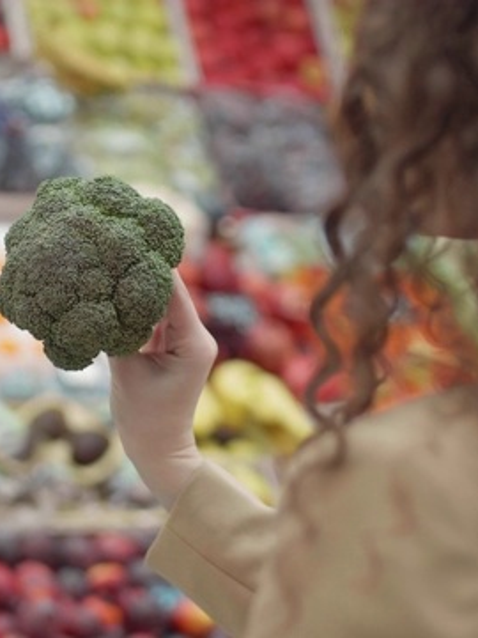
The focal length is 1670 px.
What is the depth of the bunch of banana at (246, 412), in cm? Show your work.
Endpoints: (194, 424), (313, 424)
Actual size ~ 28.2 cm
Apparent size = 313 - 194 = 119 px
Depth = focal length * actual size / apparent size = 1670 * 28.2 / 119 = 395.7 cm
